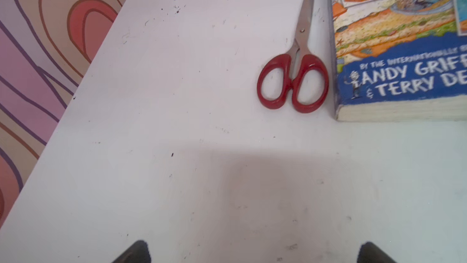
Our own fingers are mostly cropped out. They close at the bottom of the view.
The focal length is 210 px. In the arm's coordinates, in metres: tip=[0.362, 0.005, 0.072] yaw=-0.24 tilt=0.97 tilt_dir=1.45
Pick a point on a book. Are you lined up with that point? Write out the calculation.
Book: pixel (443, 37)
Where the gripper would land if lowered vertically: (265, 253)
Error right in the picture ≈ 0.138 m
Error up in the picture ≈ 0.126 m
Picture right, in the arm's axes = (cos(yaw), sin(yaw)) = (cos(-0.24), sin(-0.24)) = (0.971, -0.238)
Picture up, in the arm's axes = (-sin(yaw), cos(yaw)) = (0.238, 0.971)
Move = error right × picture right + error up × picture up = 0.138 × (0.971, -0.238) + 0.126 × (0.238, 0.971) = (0.164, 0.090) m
Goal = tip + move = (0.362, 0.005) + (0.164, 0.090) = (0.526, 0.095) m
Length of the move = √(0.164² + 0.090²) = 0.187 m
Lined up (within 0.02 m)? 0.187 ≥ 0.02, so no
